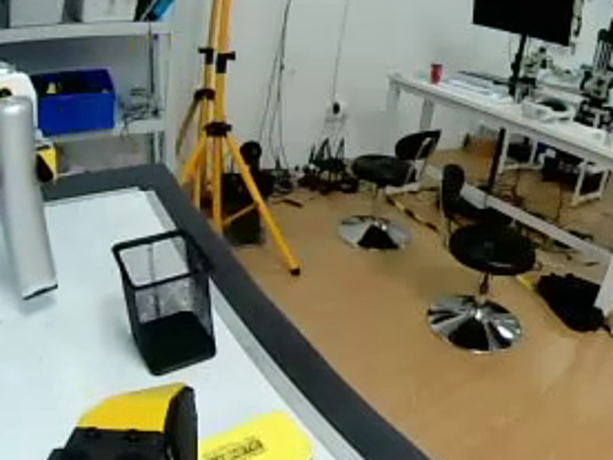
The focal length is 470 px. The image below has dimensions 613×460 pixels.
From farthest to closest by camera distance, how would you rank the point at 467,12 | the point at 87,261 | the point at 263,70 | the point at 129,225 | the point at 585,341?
the point at 467,12, the point at 263,70, the point at 585,341, the point at 129,225, the point at 87,261

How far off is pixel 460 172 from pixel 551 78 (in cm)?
189.6

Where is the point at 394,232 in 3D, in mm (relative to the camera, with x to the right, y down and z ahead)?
(462, 12, 2443)

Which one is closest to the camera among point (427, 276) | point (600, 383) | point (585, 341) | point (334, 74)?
point (600, 383)

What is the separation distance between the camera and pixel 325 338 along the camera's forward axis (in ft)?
5.52

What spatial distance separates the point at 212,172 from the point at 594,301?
1760 mm

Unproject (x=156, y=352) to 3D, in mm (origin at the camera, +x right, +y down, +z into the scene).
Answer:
(-145, 111, 412)

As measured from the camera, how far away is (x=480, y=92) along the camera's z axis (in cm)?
229.1

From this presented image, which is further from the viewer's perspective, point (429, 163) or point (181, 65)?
point (429, 163)

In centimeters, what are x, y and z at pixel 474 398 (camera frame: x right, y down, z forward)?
(51.3, 56.3, 139.1)

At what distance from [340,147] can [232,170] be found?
1049 millimetres

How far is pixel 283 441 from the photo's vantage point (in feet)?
1.06

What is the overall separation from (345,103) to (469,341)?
1926mm

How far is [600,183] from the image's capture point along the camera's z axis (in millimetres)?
3204

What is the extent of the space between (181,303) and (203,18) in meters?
2.31

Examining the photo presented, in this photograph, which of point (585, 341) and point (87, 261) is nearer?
point (87, 261)

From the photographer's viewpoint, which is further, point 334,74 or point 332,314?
point 334,74

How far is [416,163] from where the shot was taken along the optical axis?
7.167ft

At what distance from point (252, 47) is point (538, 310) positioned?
206.1cm

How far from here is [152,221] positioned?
673 millimetres

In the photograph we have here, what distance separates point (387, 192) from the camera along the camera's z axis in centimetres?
293.6

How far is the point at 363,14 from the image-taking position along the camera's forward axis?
282.8 centimetres

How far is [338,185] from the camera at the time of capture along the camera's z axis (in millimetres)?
2886
